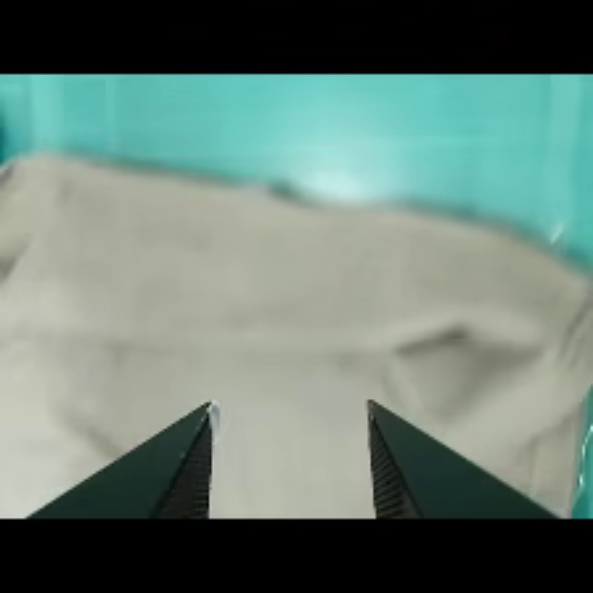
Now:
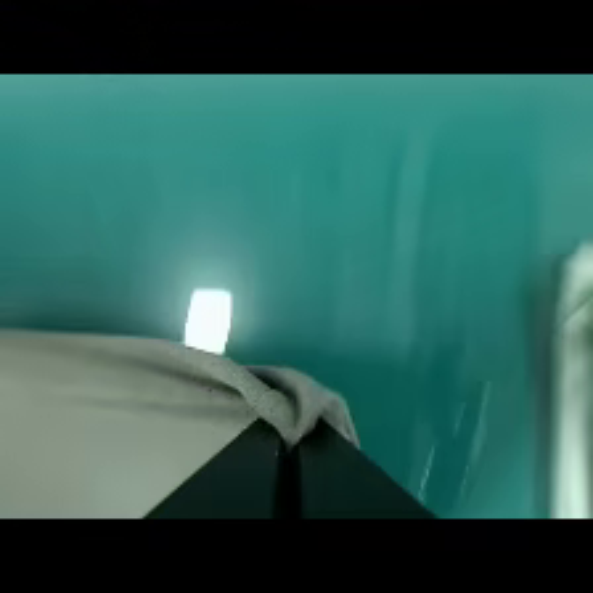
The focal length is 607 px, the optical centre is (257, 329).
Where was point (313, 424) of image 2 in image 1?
on the gripper
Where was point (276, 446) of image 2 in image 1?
on the gripper
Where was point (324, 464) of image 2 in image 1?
on the gripper
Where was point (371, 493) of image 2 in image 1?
on the gripper
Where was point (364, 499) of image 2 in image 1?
on the gripper
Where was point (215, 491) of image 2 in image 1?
on the gripper
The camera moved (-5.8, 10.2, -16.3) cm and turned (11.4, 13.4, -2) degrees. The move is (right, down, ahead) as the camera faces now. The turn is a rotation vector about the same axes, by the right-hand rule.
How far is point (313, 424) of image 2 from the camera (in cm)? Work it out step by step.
Same point in image 1: it moves with the camera, so can't triangulate
Depth by eye ≈ 15.1 cm
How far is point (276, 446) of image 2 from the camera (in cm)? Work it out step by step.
Same point in image 1: it moves with the camera, so can't triangulate
Depth by eye ≈ 13.5 cm
